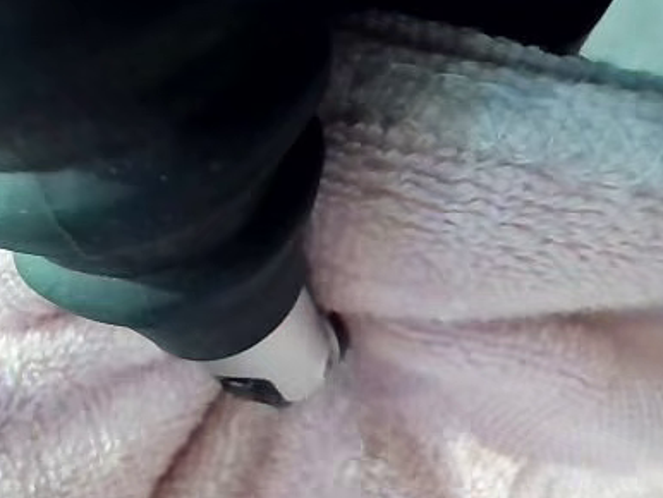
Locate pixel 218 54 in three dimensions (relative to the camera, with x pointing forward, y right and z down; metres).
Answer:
(0.054, -0.011, -0.020)

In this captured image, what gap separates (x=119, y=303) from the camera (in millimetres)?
70

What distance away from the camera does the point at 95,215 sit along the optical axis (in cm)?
6.1

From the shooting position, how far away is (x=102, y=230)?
0.205 ft

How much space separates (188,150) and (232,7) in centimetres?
1.6

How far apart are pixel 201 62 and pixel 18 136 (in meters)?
0.019

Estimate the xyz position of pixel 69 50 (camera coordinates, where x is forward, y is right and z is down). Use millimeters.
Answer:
(46, -23, -17)

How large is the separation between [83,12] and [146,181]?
19 millimetres

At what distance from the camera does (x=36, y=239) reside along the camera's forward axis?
0.208ft

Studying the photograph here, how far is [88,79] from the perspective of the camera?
0.048 meters

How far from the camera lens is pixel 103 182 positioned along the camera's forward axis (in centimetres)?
5.9

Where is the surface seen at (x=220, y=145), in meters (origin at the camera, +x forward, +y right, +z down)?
(0.060, -0.013, -0.012)

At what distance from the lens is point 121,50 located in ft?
0.158

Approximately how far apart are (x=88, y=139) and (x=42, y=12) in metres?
0.013

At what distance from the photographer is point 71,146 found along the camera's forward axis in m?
0.053

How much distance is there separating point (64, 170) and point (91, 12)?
1.8 cm

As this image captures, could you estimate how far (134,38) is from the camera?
48mm
